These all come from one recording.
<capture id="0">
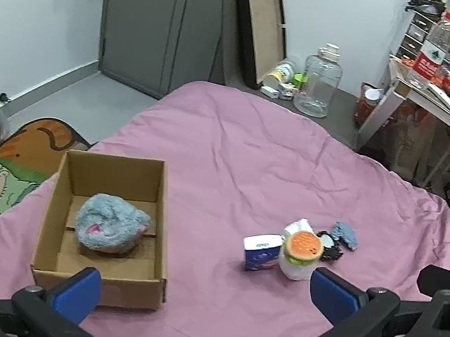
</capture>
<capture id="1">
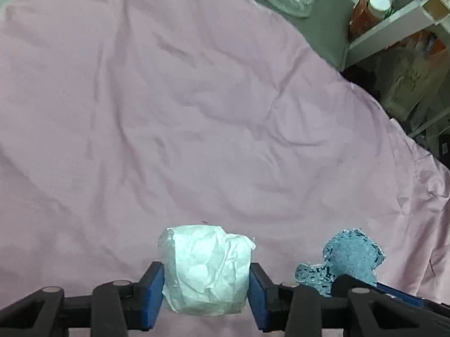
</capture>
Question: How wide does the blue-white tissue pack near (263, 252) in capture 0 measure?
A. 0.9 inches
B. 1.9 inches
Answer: B.

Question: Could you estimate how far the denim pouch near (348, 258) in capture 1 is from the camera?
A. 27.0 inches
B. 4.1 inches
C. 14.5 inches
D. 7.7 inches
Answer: D.

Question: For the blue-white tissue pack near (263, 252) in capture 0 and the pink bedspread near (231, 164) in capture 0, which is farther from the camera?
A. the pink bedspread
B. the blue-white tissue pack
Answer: A.

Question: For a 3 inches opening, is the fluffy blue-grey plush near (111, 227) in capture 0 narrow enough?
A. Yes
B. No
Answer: B.

